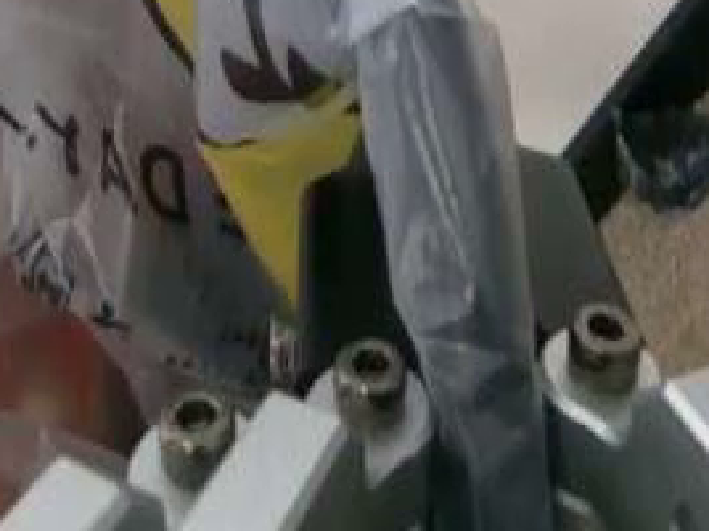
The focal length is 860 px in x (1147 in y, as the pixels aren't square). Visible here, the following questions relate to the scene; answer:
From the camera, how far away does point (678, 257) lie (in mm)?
494

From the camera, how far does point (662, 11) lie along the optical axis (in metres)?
0.476

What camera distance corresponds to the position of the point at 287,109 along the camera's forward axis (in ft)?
0.387

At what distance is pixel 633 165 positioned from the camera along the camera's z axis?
0.507 m

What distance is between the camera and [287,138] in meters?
0.122

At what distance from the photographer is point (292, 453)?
0.078 m
